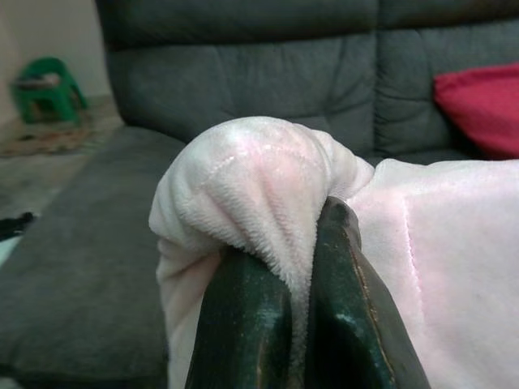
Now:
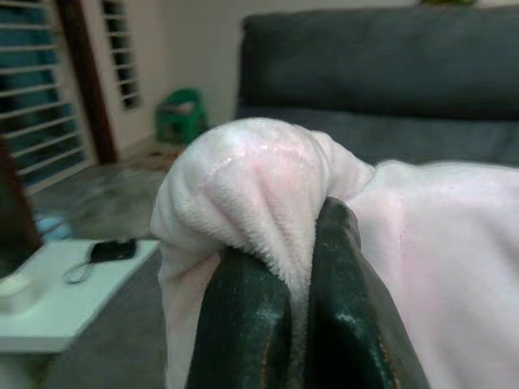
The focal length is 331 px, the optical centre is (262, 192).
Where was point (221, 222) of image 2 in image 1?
moved
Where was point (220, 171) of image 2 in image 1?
moved
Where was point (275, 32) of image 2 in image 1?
out of view
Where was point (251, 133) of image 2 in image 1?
on the gripper
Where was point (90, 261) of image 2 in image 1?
out of view
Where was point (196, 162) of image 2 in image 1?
on the gripper
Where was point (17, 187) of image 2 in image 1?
out of view
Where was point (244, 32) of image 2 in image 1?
out of view
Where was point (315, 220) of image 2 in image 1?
on the gripper
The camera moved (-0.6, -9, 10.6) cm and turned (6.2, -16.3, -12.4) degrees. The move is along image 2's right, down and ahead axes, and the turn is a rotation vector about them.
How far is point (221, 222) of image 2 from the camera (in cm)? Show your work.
In image 1: it moved, so can't triangulate
Depth ≈ 6.4 cm
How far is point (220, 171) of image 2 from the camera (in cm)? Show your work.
In image 1: it moved, so can't triangulate
Depth ≈ 6.4 cm
